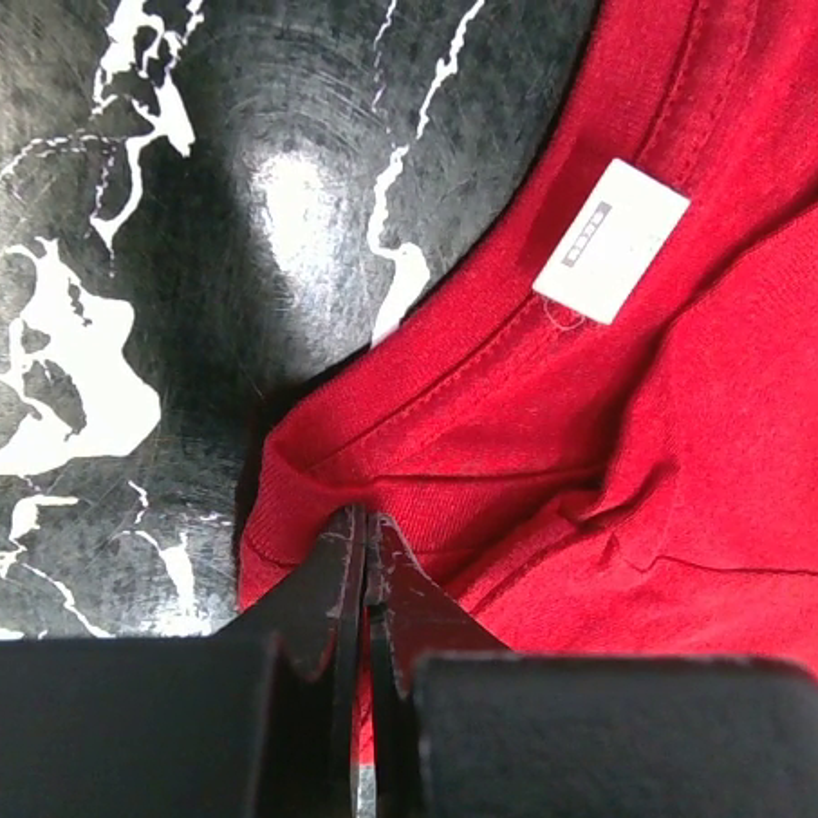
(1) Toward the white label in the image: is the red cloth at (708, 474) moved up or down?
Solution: Up.
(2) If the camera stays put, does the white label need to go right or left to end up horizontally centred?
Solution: Left.
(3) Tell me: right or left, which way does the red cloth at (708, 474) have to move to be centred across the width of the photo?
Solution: Left.
